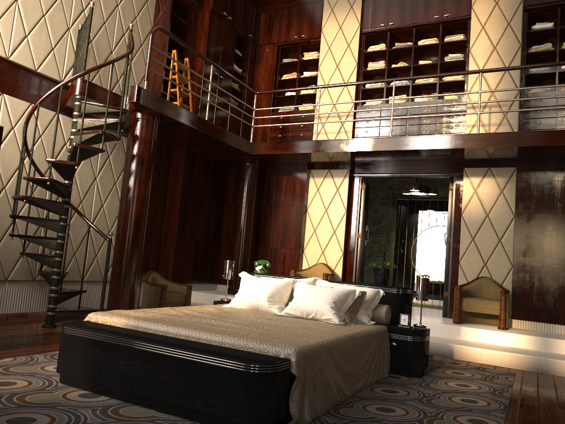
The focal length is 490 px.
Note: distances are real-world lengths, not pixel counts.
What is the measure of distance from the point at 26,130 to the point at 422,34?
5.25 metres

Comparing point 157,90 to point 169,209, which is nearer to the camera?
point 157,90

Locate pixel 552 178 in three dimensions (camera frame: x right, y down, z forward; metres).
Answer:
(3.05, -0.38, 5.54)

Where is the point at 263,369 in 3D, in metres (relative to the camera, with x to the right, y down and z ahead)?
(-0.08, 0.70, 2.18)

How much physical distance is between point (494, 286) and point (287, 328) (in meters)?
3.54

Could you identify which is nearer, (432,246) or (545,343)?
(545,343)

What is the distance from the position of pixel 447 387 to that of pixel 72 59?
4868 mm

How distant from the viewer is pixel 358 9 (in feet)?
23.1

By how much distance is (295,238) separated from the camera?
6910mm

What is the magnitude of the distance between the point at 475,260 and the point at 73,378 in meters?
4.72

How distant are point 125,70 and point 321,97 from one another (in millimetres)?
3169

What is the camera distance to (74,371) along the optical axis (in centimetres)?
266

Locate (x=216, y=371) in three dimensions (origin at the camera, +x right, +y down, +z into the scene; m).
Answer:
(-0.30, 0.73, 2.25)

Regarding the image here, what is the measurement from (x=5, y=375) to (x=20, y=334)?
4.63 feet

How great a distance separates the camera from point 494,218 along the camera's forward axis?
5.84m

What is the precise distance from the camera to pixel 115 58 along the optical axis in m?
4.58

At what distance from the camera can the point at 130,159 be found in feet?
16.5

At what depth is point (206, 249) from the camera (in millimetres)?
7142

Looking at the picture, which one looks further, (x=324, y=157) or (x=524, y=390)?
(x=324, y=157)

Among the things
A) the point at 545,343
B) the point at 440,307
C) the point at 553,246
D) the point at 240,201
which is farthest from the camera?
the point at 440,307

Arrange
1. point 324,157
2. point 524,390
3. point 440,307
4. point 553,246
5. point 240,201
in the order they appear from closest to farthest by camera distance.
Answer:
point 524,390 → point 553,246 → point 324,157 → point 240,201 → point 440,307

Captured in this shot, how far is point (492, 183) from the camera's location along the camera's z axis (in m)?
5.90

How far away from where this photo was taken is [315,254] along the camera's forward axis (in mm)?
6842
